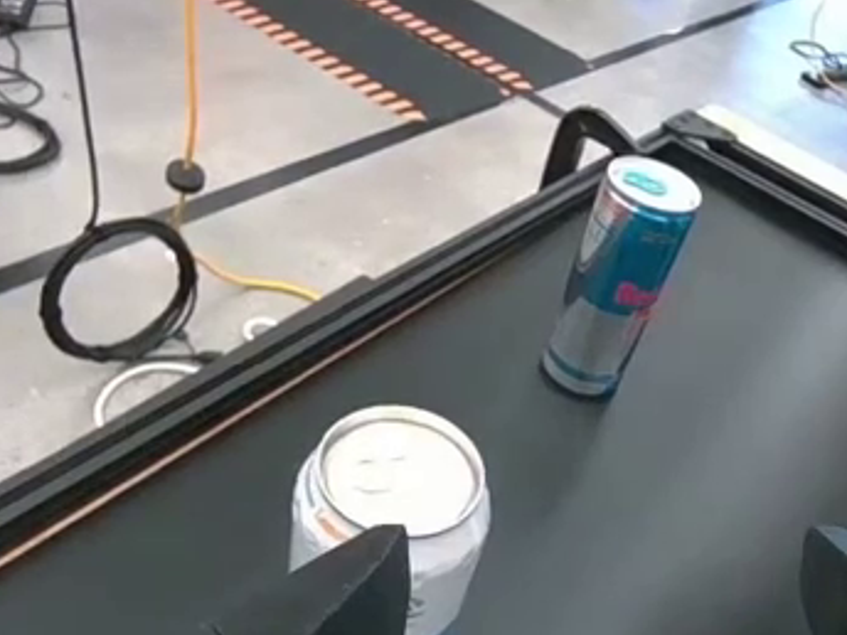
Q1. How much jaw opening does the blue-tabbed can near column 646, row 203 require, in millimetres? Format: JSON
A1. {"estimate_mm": 51}

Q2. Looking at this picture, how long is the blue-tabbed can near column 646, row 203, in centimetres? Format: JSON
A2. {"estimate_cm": 14.1}

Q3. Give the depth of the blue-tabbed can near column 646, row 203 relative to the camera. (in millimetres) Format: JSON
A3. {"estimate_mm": 411}

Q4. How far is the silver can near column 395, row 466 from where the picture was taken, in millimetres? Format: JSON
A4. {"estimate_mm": 260}

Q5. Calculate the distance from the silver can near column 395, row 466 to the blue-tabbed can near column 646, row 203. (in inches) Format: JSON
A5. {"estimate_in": 8.7}

